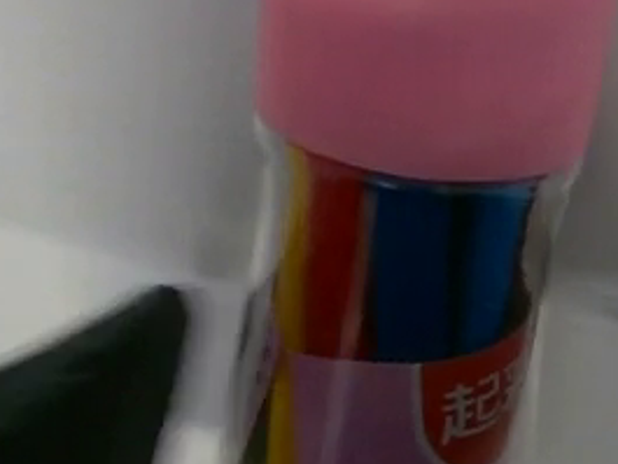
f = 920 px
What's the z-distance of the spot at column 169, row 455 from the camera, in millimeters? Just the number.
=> 183
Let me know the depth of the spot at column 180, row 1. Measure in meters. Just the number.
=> 0.139
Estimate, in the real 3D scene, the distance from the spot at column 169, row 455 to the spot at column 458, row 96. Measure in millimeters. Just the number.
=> 103
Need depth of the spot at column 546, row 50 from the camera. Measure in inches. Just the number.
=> 4.4
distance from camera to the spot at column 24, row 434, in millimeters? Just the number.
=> 96
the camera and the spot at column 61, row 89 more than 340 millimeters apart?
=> No.
